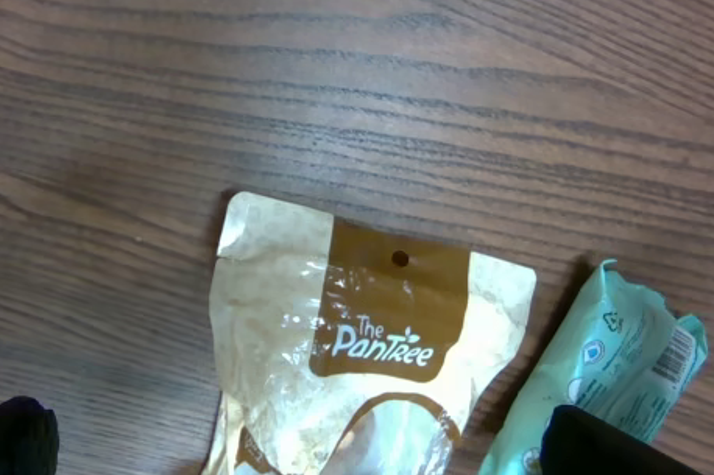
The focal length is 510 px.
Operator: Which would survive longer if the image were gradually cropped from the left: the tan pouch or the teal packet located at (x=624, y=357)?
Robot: The teal packet.
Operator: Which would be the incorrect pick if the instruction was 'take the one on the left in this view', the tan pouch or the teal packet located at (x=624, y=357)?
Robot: The teal packet.
